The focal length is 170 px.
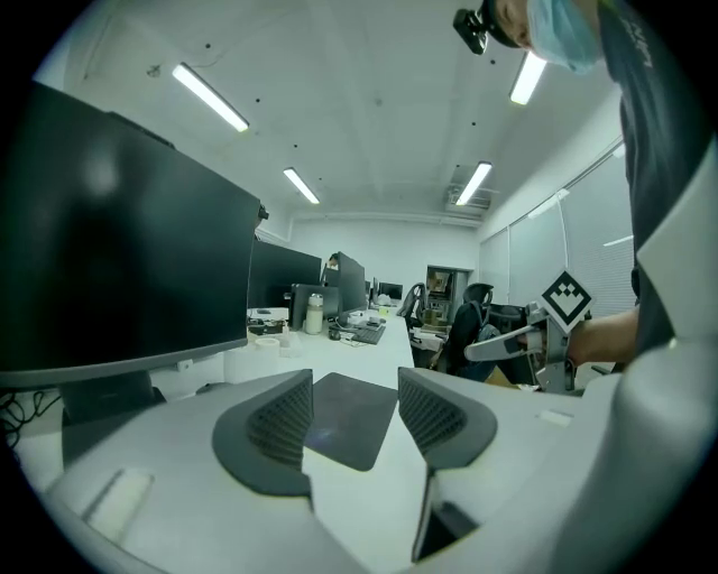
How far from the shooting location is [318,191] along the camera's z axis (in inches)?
162.10

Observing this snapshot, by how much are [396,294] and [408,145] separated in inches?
122.68

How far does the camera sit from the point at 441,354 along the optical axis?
42.61 inches

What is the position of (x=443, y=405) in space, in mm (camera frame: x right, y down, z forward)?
(43, 60, 68)

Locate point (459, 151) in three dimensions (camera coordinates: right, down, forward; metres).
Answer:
(1.836, -2.432, 2.301)

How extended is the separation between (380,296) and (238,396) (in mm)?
3203

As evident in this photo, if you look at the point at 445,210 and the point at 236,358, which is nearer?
the point at 236,358

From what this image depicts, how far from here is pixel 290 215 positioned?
4646 mm

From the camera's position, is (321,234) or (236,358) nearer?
(236,358)

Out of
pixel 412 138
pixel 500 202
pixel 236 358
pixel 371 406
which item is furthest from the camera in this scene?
pixel 500 202

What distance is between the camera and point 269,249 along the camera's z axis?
88.5cm

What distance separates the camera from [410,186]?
3.604m

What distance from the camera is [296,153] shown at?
110.23 inches

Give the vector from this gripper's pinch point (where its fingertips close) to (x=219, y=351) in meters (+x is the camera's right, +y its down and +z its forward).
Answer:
(-0.259, 0.066, 0.134)

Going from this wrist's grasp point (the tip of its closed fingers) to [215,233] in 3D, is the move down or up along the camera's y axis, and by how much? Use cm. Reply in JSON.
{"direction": "up", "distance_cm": 14.3}

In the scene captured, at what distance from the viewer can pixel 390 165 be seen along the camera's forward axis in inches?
119.53

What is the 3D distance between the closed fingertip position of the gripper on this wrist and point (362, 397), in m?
0.327

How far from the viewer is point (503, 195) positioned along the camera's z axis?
245.7cm

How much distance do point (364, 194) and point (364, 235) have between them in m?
1.124

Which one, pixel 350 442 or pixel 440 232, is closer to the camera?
pixel 350 442

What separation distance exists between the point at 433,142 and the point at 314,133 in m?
2.115

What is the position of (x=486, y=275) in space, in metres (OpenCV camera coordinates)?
(2.759, -0.227, 3.116)

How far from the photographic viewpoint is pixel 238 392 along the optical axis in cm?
6.4

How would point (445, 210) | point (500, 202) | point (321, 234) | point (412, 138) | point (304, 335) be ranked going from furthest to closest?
1. point (321, 234)
2. point (445, 210)
3. point (500, 202)
4. point (412, 138)
5. point (304, 335)

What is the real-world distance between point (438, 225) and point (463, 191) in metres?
1.531

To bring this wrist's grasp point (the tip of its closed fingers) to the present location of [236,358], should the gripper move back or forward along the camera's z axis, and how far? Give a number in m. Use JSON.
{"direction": "forward", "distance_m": 0.182}

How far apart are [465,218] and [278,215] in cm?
486.7
